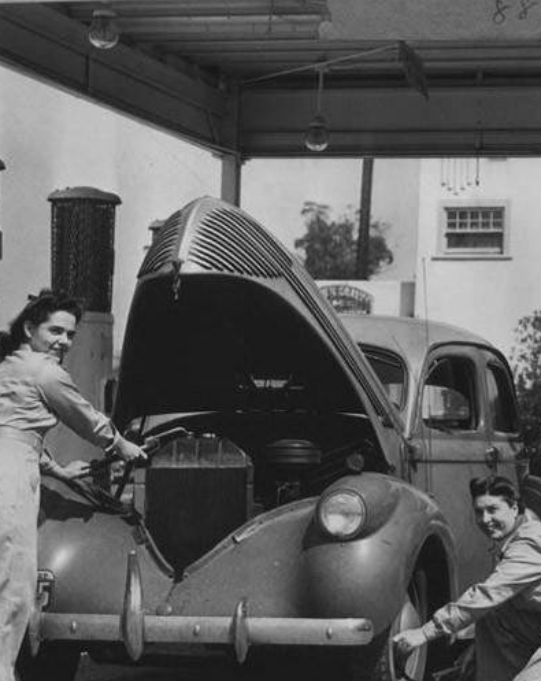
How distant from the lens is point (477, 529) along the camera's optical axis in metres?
9.98

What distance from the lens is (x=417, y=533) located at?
8.33m

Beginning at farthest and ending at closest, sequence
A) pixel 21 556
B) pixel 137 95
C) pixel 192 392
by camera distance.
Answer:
pixel 137 95
pixel 192 392
pixel 21 556

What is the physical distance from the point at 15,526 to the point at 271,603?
118cm

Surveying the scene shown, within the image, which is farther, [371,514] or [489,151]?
[489,151]

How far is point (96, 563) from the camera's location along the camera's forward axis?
27.2ft

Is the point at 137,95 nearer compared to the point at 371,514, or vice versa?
the point at 371,514

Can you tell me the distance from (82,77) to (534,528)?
267 inches

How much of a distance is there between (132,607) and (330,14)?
13.3 ft

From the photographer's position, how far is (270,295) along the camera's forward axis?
8.59 metres

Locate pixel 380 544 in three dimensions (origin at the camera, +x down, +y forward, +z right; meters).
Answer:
(0.88, 8.03, 0.48)

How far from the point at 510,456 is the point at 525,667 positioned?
2.48m

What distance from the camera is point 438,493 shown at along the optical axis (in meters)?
9.66

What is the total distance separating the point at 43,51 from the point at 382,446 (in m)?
5.54

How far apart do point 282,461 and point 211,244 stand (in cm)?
144

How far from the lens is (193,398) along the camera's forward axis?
9.51m

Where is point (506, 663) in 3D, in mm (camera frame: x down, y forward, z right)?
(1485, 8523, 1084)

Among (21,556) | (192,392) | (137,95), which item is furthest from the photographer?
(137,95)

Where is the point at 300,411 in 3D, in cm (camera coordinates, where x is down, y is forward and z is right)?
(36, 942, 15)

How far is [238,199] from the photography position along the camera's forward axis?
16.7 m

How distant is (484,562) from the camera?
391 inches

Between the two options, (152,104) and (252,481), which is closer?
(252,481)

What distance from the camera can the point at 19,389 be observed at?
25.7 feet
